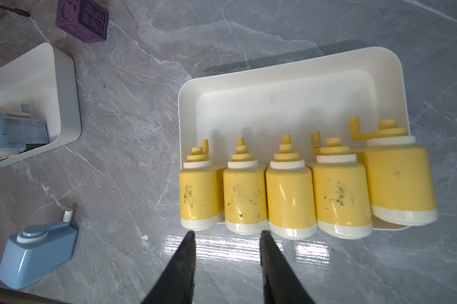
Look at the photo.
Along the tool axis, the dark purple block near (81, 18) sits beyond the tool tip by 31.5 cm.
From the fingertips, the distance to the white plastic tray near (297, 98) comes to 21.8 cm.
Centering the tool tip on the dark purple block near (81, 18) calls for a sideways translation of 26.4 cm left.
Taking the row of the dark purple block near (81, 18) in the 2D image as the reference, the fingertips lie below it.
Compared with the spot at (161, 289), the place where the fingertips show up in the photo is higher.
